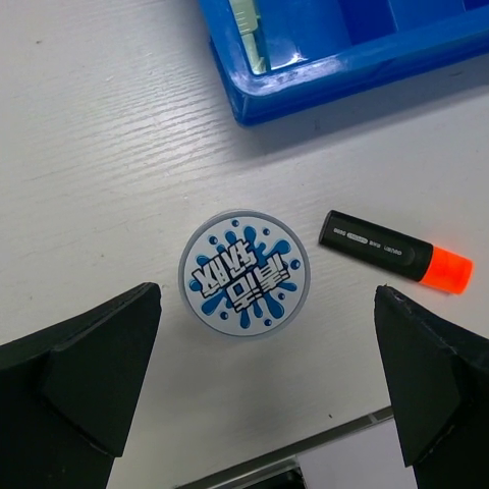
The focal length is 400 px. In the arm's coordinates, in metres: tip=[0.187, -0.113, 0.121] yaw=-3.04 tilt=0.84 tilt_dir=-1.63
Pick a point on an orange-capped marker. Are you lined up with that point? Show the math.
Orange-capped marker: pixel (381, 247)
Where the gripper would land if lowered straight down: (253, 278)
Error right in the picture ≈ 0.089 m
Error up in the picture ≈ 0.011 m
Picture right, in the arm's axes = (cos(yaw), sin(yaw)) = (cos(-3.04), sin(-3.04)) = (-0.995, -0.101)
Picture up, in the arm's axes = (-sin(yaw), cos(yaw)) = (0.101, -0.995)
Move = error right × picture right + error up × picture up = 0.089 × (-0.995, -0.101) + 0.011 × (0.101, -0.995) = (-0.087, -0.020) m
New position = tip + move = (0.187, -0.113) + (-0.087, -0.020) = (0.100, -0.133) m
Length of the move = √((-0.087)² + (-0.020)²) = 0.089 m
Lined up (within 0.02 m)? 0.089 ≥ 0.02, so no
